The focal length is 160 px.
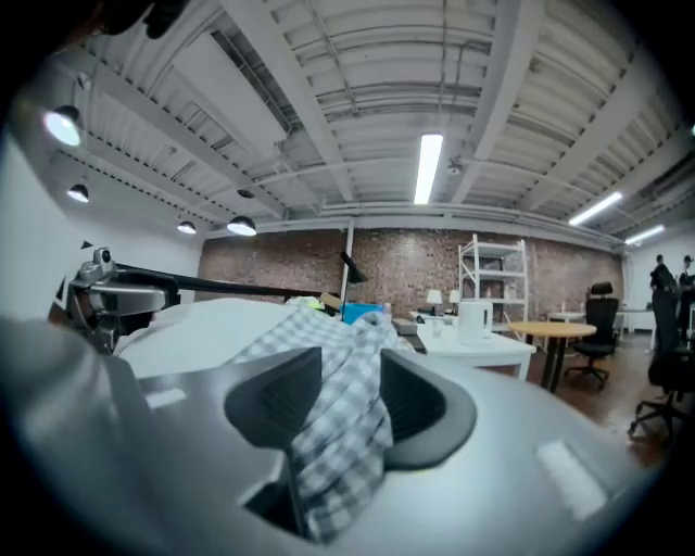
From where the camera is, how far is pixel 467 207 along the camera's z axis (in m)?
2.34

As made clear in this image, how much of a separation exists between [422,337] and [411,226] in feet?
8.49

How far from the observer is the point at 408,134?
1639 millimetres

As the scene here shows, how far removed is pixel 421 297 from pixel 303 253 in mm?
2609

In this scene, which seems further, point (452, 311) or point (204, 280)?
point (452, 311)

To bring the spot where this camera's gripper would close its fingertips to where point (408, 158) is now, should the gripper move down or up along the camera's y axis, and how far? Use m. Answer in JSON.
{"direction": "up", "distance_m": 1.436}

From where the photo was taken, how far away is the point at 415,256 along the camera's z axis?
2939 mm

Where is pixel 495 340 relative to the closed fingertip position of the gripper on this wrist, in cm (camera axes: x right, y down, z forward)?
(86.2, 35.6, 62.9)

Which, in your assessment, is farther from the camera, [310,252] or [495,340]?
[310,252]

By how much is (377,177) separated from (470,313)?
2.57 m

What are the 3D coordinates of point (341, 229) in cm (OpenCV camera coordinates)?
(-18.6, -87.7, 340.8)

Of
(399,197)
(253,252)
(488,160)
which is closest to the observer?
(488,160)

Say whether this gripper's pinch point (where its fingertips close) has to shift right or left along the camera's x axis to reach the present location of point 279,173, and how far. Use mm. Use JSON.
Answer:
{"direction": "left", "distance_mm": 1046}

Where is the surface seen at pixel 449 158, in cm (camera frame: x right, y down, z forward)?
(140.2, -160.8, 185.4)

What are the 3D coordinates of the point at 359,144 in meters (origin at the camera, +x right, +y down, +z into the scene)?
(0.132, -1.735, 1.934)

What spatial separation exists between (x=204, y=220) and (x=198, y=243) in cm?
84.9

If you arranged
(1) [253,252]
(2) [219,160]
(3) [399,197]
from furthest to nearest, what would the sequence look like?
(1) [253,252], (3) [399,197], (2) [219,160]

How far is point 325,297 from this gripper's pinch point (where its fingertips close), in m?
1.34

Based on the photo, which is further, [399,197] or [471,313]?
[399,197]

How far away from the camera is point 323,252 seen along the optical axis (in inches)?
136.40

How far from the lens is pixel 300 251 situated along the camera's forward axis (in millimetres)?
3625

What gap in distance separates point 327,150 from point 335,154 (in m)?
0.20

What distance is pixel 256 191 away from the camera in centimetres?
289.0

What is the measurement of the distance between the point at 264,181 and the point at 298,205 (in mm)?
1445

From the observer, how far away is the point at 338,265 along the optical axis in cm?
331.9

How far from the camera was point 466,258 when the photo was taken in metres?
2.65

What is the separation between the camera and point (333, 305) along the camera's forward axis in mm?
1354
